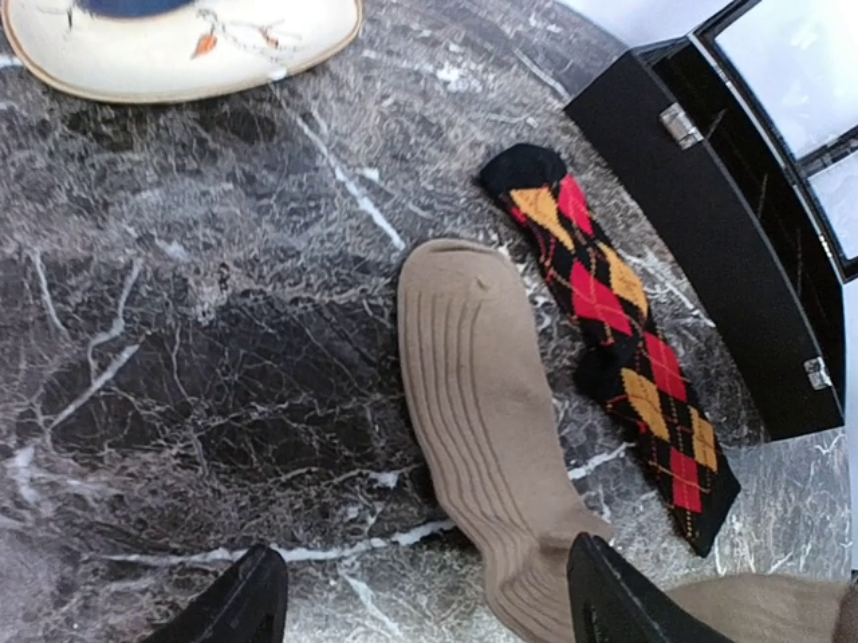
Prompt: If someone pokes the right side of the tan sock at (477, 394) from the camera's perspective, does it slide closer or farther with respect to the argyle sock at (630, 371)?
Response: farther

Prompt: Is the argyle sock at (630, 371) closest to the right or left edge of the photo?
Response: right

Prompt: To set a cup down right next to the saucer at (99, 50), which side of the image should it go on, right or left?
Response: left

